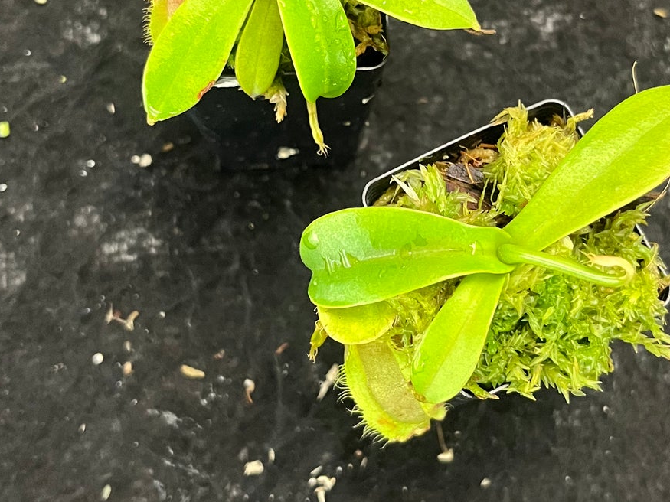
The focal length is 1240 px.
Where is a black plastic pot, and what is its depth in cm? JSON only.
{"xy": [456, 151], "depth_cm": 40.2}
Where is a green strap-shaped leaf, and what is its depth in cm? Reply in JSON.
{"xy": [617, 163], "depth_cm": 34.8}
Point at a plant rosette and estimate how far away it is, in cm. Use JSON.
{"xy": [512, 260], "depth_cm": 35.4}
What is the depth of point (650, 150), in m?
0.346
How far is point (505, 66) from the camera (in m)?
0.511
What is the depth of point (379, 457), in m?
0.490
